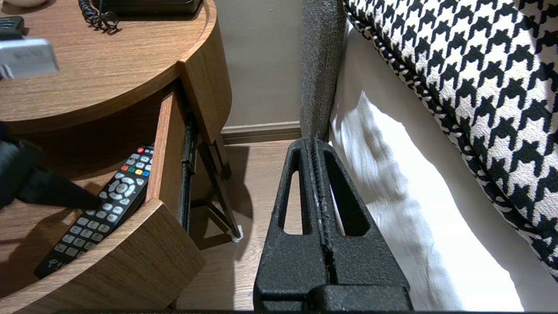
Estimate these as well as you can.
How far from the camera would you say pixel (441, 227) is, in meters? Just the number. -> 0.249
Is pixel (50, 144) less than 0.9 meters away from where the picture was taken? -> Yep
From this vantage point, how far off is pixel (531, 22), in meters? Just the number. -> 0.169
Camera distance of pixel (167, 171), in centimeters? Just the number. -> 28.7
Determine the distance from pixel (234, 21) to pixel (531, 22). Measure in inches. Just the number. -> 28.0
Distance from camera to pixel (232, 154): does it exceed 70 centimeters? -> Yep
